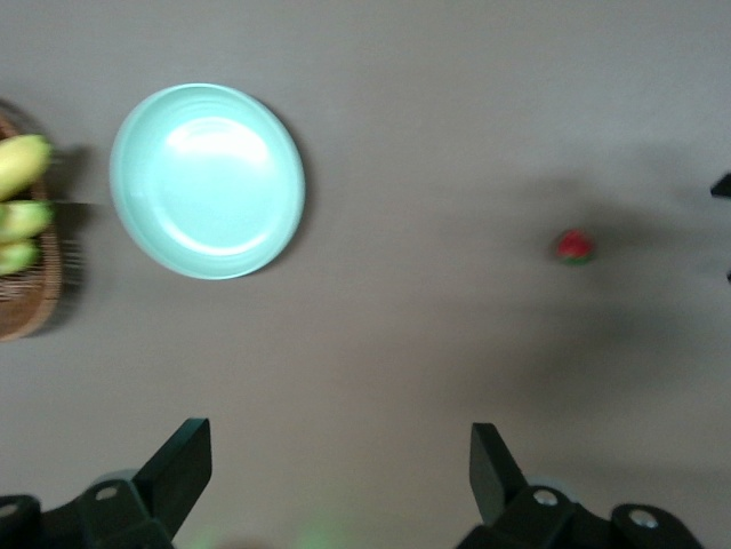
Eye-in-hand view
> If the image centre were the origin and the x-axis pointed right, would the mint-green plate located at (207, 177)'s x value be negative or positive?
negative
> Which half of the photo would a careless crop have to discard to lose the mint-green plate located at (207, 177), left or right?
left
